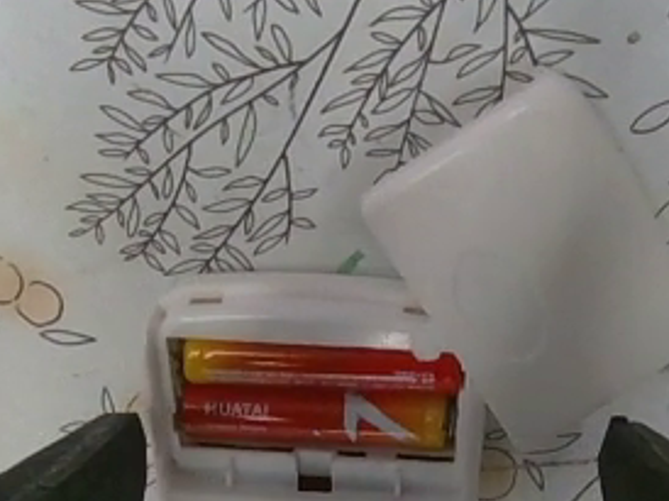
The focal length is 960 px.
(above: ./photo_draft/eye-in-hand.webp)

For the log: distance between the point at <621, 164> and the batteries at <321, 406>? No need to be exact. 6 cm.
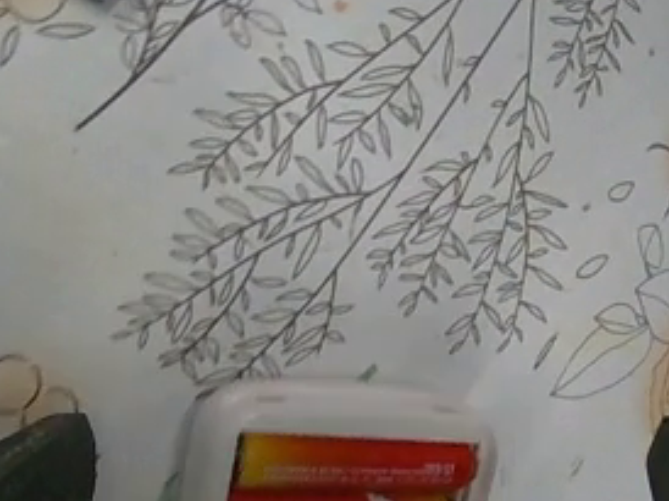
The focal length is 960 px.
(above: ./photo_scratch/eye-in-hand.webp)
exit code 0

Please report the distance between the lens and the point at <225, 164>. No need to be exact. 15 cm.
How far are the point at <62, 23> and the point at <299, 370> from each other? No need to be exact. 7 cm.
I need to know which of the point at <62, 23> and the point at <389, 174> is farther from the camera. The point at <389, 174>.
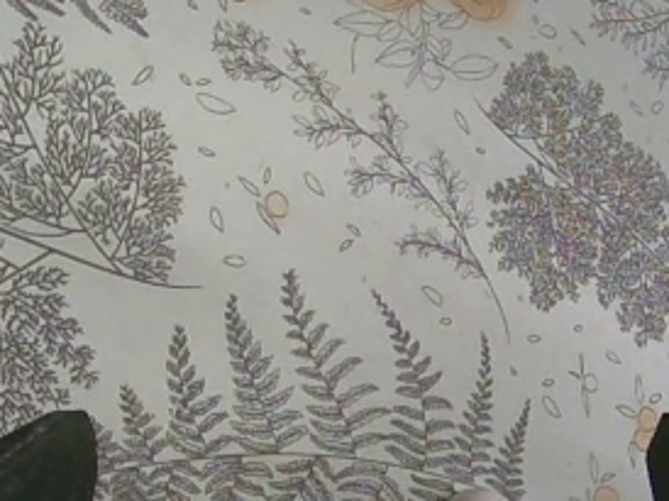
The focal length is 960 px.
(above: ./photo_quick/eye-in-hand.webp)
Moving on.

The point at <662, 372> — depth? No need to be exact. 35 cm.
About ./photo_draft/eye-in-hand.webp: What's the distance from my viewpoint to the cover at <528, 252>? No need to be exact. 14 cm.
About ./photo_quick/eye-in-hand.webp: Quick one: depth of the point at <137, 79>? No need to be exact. 26 cm.
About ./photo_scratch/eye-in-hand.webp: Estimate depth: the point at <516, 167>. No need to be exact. 17 cm.
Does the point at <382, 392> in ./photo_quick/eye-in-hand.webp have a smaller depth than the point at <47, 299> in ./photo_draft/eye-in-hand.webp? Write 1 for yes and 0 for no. 0
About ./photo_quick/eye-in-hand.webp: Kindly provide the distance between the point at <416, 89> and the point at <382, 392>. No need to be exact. 10 cm.
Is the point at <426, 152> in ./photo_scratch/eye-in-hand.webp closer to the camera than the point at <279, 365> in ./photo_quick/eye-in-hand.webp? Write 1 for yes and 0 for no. 1
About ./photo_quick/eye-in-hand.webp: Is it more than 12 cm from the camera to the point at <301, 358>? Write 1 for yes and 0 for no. 1
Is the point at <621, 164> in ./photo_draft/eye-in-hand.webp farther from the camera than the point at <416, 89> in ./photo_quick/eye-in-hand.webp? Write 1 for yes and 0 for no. 0
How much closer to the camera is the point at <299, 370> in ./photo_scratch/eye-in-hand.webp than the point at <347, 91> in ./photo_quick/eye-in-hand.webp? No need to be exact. 13 cm.
